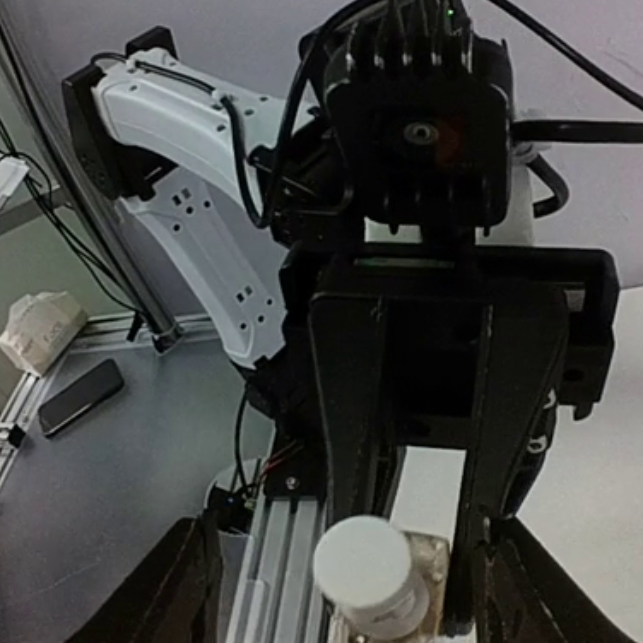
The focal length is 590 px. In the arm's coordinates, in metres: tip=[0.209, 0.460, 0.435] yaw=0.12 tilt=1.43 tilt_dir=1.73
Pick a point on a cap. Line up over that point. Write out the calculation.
Cap: pixel (370, 577)
Spot straight below the gripper: (361, 538)
Gap right in the picture ≈ 0.003 m
Gap up in the picture ≈ -0.011 m
Picture right, in the arm's axes = (cos(yaw), sin(yaw)) = (cos(0.12), sin(0.12)) = (0.993, 0.120)
Picture up, in the arm's axes = (-sin(yaw), cos(yaw)) = (-0.120, 0.993)
Move = gap right × picture right + gap up × picture up = 0.003 × (0.993, 0.120) + (-0.011) × (-0.120, 0.993) = (0.004, -0.011) m
Target = tip + move = (0.209, 0.460) + (0.004, -0.011) = (0.213, 0.449) m
Distance to move = √(0.004² + (-0.011)²) = 0.012 m
Lined up before moving (within 0.02 m)? 0.012 < 0.02, so yes
